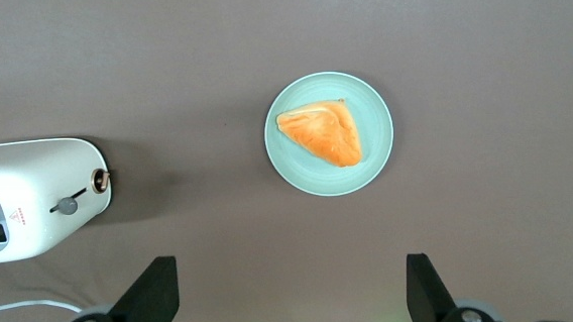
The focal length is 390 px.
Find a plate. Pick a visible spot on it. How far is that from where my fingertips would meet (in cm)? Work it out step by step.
Where the fingertips would meet: at (295, 251), depth ~ 15.5 cm
Plate: at (312, 175), depth ~ 62.8 cm
Forward = object depth - fingertip depth = 62.8 - 15.5 = 47.3 cm
Right of the fingertips ~ -0.3 cm
Down from the fingertips ~ 3.9 cm
Total distance = sqrt(forward**2 + right**2 + down**2) = sqrt(47.3**2 + (-0.3)**2 + 3.9**2) = 47.5 cm
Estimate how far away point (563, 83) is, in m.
0.606
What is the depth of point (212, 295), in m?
0.691
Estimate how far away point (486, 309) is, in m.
0.687
